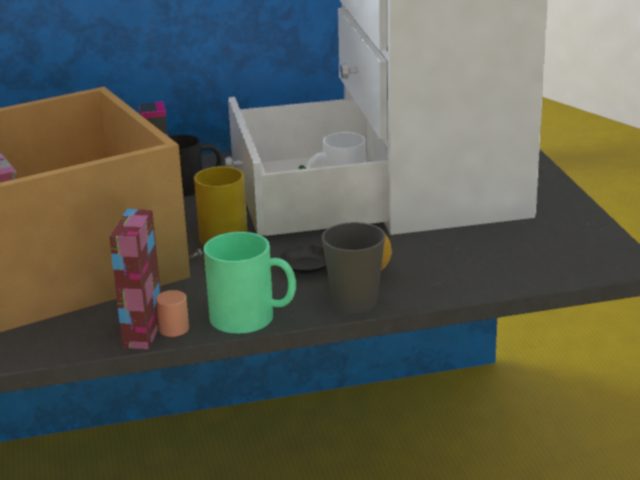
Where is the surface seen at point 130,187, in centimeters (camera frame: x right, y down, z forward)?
(-27.4, -7.6, 174.3)

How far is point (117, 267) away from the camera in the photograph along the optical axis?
162.0 cm

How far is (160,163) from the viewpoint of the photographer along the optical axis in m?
1.753

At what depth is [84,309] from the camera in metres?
1.778

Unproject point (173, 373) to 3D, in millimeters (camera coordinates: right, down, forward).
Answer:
(-308, 280, 2533)

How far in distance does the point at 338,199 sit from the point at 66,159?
17.96 inches

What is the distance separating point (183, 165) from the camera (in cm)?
209.3

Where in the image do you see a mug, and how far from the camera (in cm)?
(220, 202), 189.9 cm

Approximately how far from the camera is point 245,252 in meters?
1.745

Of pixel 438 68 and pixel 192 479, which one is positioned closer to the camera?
pixel 438 68

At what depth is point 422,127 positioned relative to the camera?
1891 mm

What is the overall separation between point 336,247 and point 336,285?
0.064 m

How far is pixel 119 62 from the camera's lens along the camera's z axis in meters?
2.213

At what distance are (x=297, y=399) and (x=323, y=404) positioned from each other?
60 mm

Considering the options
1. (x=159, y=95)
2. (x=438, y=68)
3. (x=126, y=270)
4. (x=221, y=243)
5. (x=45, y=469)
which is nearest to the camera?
(x=126, y=270)

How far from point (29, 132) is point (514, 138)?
2.556ft

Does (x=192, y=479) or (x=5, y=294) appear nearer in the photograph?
(x=5, y=294)

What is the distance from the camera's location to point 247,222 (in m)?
2.021
